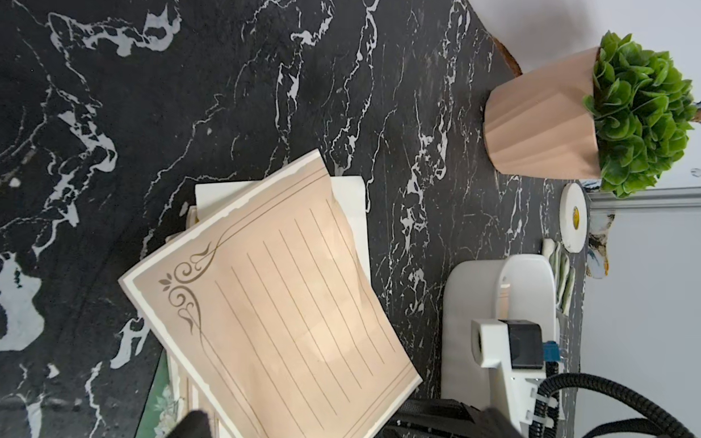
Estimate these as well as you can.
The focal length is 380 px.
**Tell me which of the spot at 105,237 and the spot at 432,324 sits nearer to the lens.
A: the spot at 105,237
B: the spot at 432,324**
A

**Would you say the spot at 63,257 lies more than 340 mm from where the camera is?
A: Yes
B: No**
B

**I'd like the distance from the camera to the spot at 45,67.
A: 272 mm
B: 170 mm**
B

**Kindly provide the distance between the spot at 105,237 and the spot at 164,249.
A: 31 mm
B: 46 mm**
A

